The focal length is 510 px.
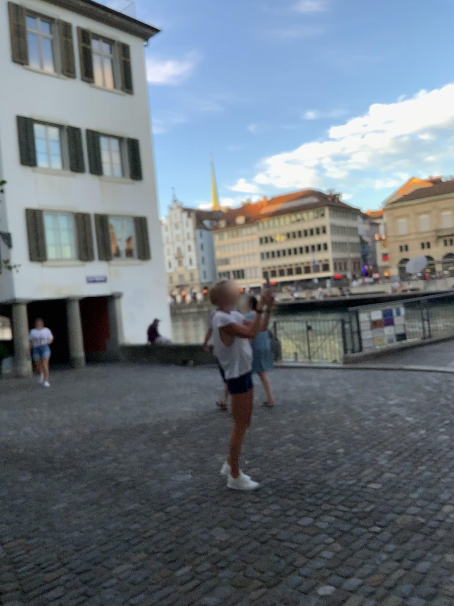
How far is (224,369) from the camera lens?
3.97 meters

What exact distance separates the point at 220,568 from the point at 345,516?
0.96 m

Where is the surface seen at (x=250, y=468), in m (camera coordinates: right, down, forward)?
(0.21, 1.45, 4.31)

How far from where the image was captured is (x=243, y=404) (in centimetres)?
394

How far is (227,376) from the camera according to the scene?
3.96 meters

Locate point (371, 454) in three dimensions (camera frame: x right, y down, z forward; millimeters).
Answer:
(1286, 1398, 4520)

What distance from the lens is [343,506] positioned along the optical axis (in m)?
3.48

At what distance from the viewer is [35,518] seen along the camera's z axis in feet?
12.6

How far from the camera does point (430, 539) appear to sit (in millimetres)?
2959

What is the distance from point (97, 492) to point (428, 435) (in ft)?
10.3

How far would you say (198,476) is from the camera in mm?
4297

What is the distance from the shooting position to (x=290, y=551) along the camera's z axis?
9.66ft

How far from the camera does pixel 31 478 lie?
4.78m

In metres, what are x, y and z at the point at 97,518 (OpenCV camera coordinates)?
(-0.93, 1.60, 3.69)
